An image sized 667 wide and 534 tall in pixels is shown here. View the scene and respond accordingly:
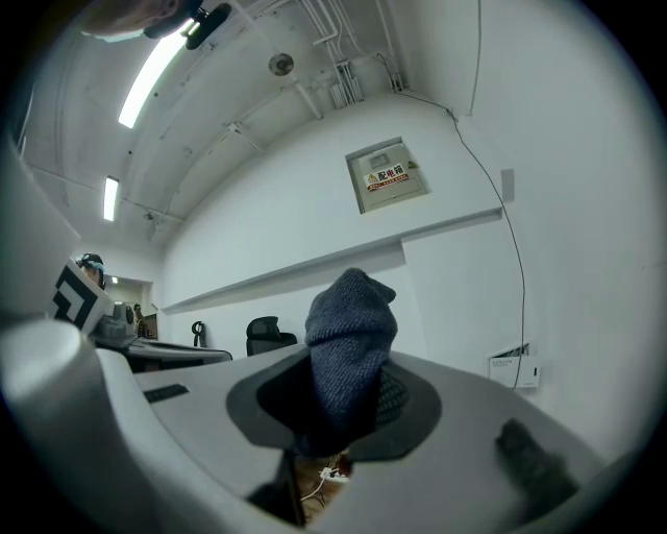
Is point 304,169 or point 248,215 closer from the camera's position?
point 304,169

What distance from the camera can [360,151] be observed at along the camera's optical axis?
41.73 inches

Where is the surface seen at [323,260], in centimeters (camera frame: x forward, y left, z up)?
(108.4, 8.9, 4.5)

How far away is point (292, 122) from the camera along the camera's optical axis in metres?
1.420

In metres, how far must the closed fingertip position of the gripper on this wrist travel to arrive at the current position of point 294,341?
1.013

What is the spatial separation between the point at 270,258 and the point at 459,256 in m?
1.256

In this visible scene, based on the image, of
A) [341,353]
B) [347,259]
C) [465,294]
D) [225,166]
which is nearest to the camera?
[341,353]

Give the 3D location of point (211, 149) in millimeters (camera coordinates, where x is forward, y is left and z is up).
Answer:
(1404, 1592, 1487)

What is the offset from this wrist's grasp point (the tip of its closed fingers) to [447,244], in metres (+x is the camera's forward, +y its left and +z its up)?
(0.657, -0.622, 0.175)

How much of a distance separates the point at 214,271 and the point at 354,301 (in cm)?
196.8

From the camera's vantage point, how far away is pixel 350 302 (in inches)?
3.25

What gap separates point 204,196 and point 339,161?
2.491 meters

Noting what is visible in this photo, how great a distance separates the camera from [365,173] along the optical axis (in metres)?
1.043

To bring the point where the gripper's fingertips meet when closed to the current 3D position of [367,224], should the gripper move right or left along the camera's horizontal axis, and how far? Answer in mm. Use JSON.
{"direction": "right", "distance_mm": 191}

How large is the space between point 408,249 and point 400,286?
0.226 m

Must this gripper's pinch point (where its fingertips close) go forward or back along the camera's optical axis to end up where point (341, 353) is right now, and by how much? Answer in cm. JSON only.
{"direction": "back", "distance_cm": 3.3}

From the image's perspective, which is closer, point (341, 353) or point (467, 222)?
point (341, 353)

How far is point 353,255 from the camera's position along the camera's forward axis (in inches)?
41.97

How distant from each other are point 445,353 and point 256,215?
5.779ft

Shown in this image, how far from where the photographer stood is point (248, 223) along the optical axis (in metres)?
1.380

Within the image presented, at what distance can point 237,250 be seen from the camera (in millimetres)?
1374

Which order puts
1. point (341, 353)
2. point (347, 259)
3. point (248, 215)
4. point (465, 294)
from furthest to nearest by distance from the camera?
point (248, 215) → point (347, 259) → point (465, 294) → point (341, 353)

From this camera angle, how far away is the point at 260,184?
4.759ft

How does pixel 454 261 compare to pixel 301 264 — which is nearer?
pixel 454 261

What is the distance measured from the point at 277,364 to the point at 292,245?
109.3 cm

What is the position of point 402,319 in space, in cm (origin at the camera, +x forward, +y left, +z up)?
(87.6, -39.7, -31.7)

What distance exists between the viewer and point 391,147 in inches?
39.42
